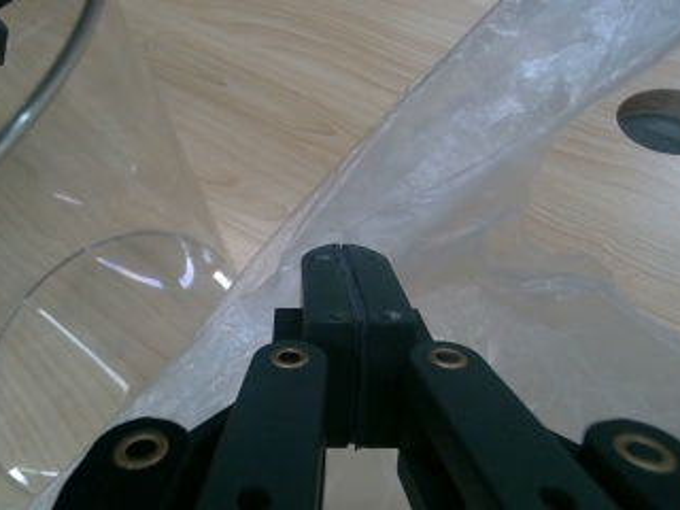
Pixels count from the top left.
1. Tell me the distance from the viewpoint to the point at (x=432, y=168). Answer in a sentence.
The point at (x=432, y=168) has a depth from the camera of 0.166 metres.
2. Tell me the distance from the viewpoint to the point at (x=587, y=149). Answer in a sentence.
The point at (x=587, y=149) has a depth from the camera of 0.254 metres.
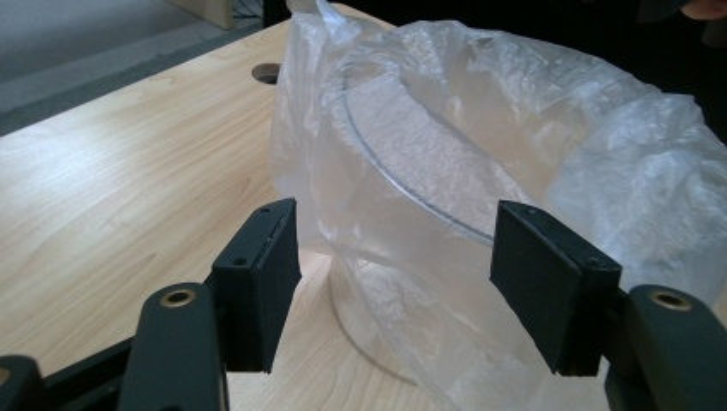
3. Tell me the distance from the viewpoint to the point at (x=45, y=96). Answer in a sentence.
The point at (x=45, y=96) has a depth from the camera of 1.282 metres.
4. Tell me the distance from the viewpoint to the point at (x=179, y=26). Answer in a sentence.
The point at (x=179, y=26) has a depth from the camera of 1.740 metres.
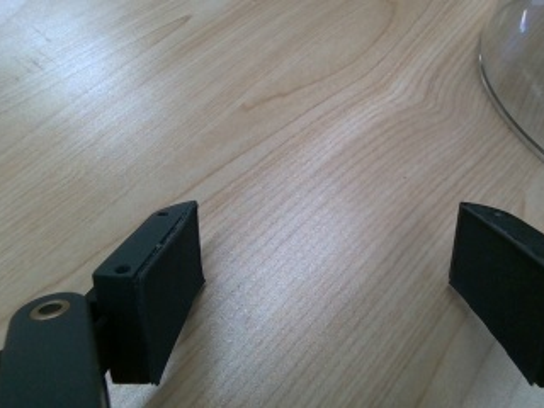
5. Tell me the distance from the viewpoint to the point at (x=16, y=182). Answer in a sentence.
The point at (x=16, y=182) has a depth from the camera of 0.123 metres.
6. Tell me the distance from the viewpoint to the point at (x=45, y=131). Answer in a sentence.
The point at (x=45, y=131) has a depth from the camera of 0.133 metres.
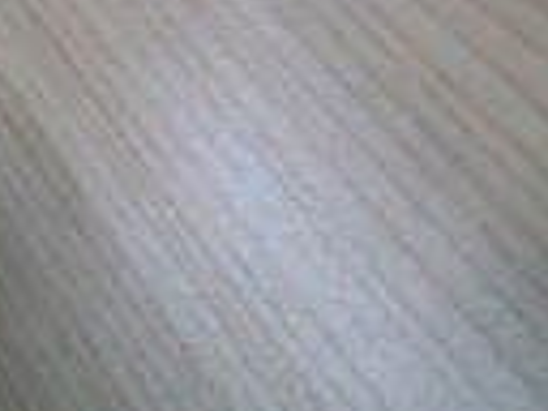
7. Tell me the distance from the viewpoint to the point at (x=331, y=323). Answer in a sentence.
The point at (x=331, y=323) has a depth from the camera of 0.103 metres.
8. Tell me the distance from the viewpoint to the point at (x=447, y=374). Answer in a sentence.
The point at (x=447, y=374) has a depth from the camera of 0.101 metres.
